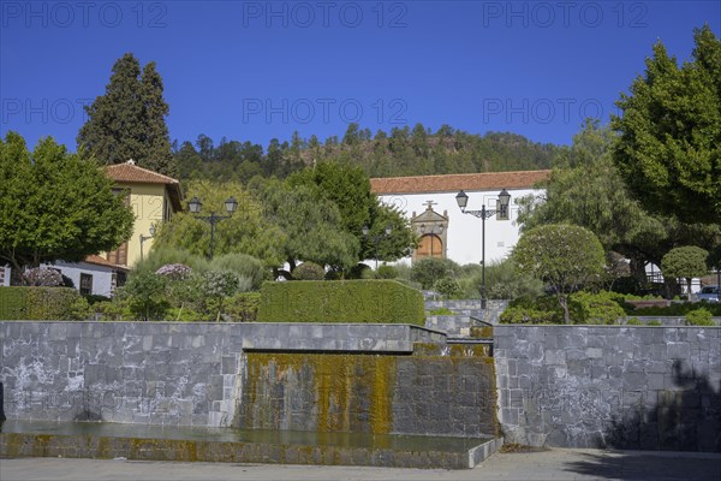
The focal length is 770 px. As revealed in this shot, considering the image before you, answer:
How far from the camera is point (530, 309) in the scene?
20.9m

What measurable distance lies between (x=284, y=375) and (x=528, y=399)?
4955 millimetres

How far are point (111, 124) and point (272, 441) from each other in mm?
38091

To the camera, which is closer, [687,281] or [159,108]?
[687,281]

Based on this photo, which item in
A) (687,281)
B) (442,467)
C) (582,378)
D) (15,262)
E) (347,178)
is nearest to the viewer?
(442,467)

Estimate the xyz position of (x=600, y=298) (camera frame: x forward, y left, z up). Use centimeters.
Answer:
(2142, -671, -163)

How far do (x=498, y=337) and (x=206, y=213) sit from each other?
23.2 metres

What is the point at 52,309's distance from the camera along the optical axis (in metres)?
19.0

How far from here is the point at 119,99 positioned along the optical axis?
155 feet

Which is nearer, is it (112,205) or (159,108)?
(112,205)

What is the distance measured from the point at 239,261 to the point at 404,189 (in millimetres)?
32745

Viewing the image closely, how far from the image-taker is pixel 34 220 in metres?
23.8

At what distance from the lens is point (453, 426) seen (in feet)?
48.2

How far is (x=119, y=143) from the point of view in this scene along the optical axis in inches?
1852

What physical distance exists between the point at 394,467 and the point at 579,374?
16.0 ft

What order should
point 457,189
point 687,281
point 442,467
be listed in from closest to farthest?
point 442,467 < point 687,281 < point 457,189

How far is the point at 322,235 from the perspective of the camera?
37.9 metres

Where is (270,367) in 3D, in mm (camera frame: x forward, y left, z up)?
(15875, 1856, -2628)

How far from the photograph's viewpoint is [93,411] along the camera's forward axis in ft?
53.6

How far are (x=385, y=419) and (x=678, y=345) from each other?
5.67 m

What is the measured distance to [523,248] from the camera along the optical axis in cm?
2170

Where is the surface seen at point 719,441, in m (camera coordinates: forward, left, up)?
(13.36, -6.26, -3.51)
